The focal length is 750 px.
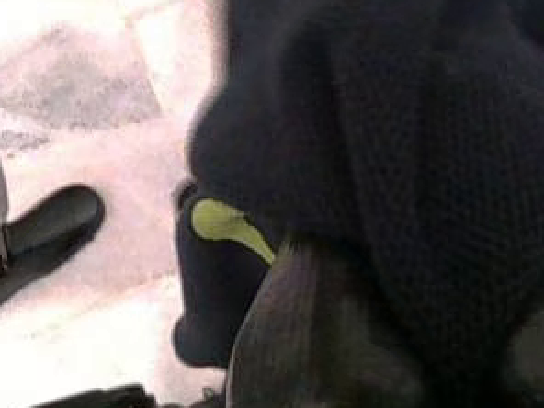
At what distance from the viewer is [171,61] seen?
84.7cm

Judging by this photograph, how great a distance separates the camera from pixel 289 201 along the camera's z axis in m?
0.070

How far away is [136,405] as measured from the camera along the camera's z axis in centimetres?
44.8

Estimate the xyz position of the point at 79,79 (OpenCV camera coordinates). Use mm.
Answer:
(-216, -141, 855)

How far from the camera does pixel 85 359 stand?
2.528ft

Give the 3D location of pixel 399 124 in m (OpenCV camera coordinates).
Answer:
(0.011, -0.007, 0.062)

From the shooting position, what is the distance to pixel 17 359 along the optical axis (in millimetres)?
779

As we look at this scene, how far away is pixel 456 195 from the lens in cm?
6.0

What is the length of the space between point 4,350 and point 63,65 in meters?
0.320

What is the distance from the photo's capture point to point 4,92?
0.863 m

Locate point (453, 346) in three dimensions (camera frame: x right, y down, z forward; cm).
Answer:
(1.4, 1.1, 5.8)

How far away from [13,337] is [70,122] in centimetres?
23.8

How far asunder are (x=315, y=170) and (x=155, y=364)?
28.39 inches

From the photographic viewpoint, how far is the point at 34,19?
34.92 inches

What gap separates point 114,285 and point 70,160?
0.491 ft

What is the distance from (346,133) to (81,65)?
84.0 centimetres

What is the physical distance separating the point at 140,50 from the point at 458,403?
83.7 centimetres

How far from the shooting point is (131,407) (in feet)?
1.456
